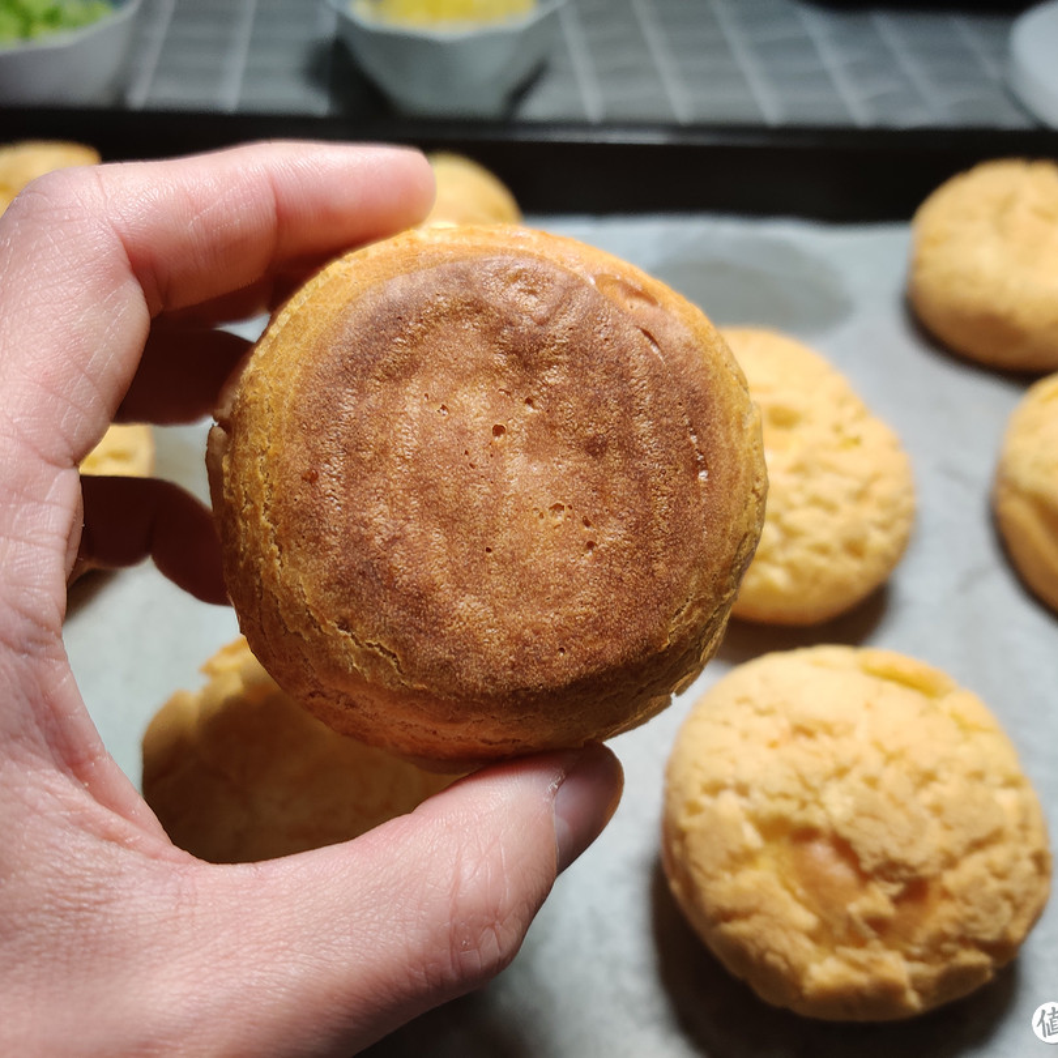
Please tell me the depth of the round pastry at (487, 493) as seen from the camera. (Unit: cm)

17.0

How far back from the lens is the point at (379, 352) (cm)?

17.2

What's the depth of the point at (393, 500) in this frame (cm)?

16.9

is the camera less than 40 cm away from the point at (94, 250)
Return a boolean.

True

